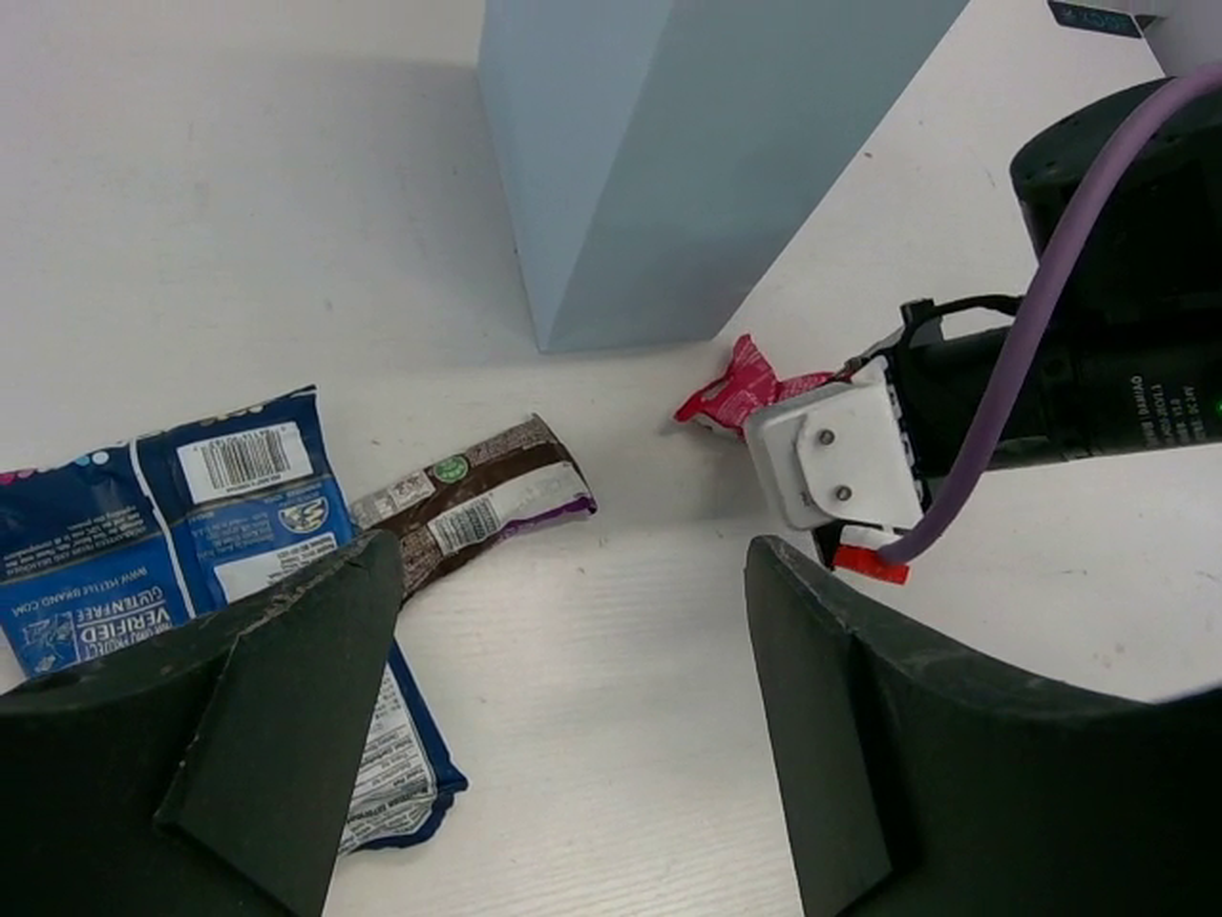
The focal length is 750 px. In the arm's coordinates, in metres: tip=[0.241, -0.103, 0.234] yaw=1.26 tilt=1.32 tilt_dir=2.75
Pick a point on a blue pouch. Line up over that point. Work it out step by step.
Blue pouch: at (174, 537)
Spot straight below the gripper: (446, 693)
Offset right in the image ≈ -0.119 m
Offset up in the image ≈ 0.052 m
Image right, in the arm's axes = (cos(yaw), sin(yaw)) = (cos(1.26), sin(1.26)) = (0.306, 0.952)
Image up, in the arm's axes = (-sin(yaw), cos(yaw)) = (-0.952, 0.306)
Move = offset right · image right + offset up · image up = -0.119 · (0.306, 0.952) + 0.052 · (-0.952, 0.306) = (-0.086, -0.097) m
Target = tip + move = (0.241, -0.103) + (-0.086, -0.097) = (0.155, -0.200) m
Length of the move = √((-0.086)² + (-0.097)²) = 0.130 m
Lined up already (within 0.02 m)? 0.130 ≥ 0.02, so no
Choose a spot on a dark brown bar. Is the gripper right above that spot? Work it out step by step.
Dark brown bar: at (480, 501)
Spot straight below the gripper: (446, 693)
Offset right in the image ≈ 0.006 m
Offset up in the image ≈ 0.084 m
Image right, in the arm's axes = (cos(yaw), sin(yaw)) = (cos(1.26), sin(1.26)) = (0.306, 0.952)
Image up, in the arm's axes = (-sin(yaw), cos(yaw)) = (-0.952, 0.306)
Move = offset right · image right + offset up · image up = 0.006 · (0.306, 0.952) + 0.084 · (-0.952, 0.306) = (-0.078, 0.031) m
Target = tip + move = (0.241, -0.103) + (-0.078, 0.031) = (0.163, -0.072) m
Length of the move = √((-0.078)² + 0.031²) = 0.084 m
Lined up (within 0.02 m)? 0.084 ≥ 0.02, so no
